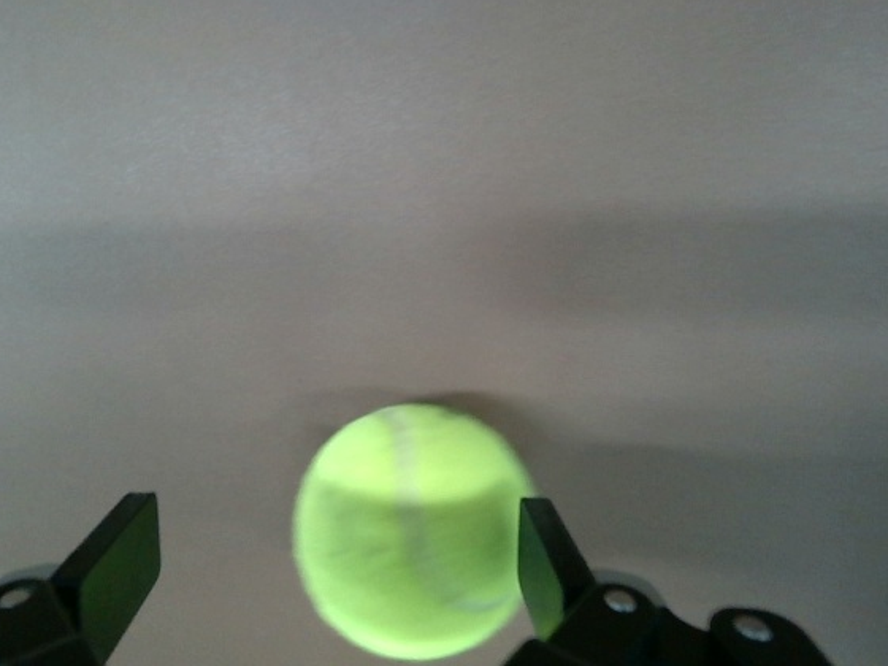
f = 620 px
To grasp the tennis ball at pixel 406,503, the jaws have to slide right.
